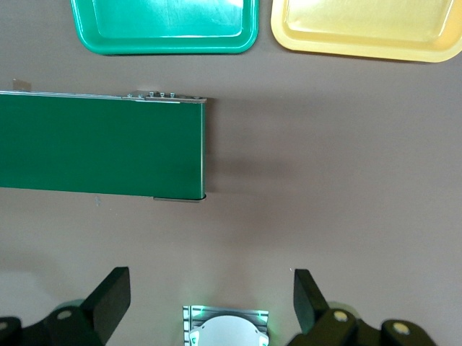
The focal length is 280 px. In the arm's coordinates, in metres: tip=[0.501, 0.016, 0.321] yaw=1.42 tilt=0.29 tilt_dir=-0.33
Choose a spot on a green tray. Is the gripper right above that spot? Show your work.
Green tray: at (112, 27)
Going straight down, the gripper lands at: (234, 134)
Error right in the image ≈ -0.174 m
Error up in the image ≈ 0.161 m
Image right, in the arm's axes = (cos(yaw), sin(yaw)) = (cos(1.42), sin(1.42)) = (0.150, 0.989)
Image up, in the arm's axes = (-sin(yaw), cos(yaw)) = (-0.989, 0.150)
Move = error right × image right + error up × image up = -0.174 × (0.150, 0.989) + 0.161 × (-0.989, 0.150) = (-0.185, -0.148) m
New position = tip + move = (0.501, 0.016) + (-0.185, -0.148) = (0.316, -0.132) m
Distance to move = √((-0.185)² + (-0.148)²) = 0.237 m
Lined up (within 0.02 m)? 0.237 ≥ 0.02, so no
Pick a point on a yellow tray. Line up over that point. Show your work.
Yellow tray: at (416, 30)
Going straight down, the gripper lands at: (234, 134)
Error right in the image ≈ 0.255 m
Error up in the image ≈ 0.150 m
Image right, in the arm's axes = (cos(yaw), sin(yaw)) = (cos(1.42), sin(1.42)) = (0.150, 0.989)
Image up, in the arm's axes = (-sin(yaw), cos(yaw)) = (-0.989, 0.150)
Move = error right × image right + error up × image up = 0.255 × (0.150, 0.989) + 0.150 × (-0.989, 0.150) = (-0.110, 0.275) m
New position = tip + move = (0.501, 0.016) + (-0.110, 0.275) = (0.391, 0.291) m
Distance to move = √((-0.110)² + 0.275²) = 0.296 m
Lined up before the move (within 0.02 m)? 0.296 ≥ 0.02, so no
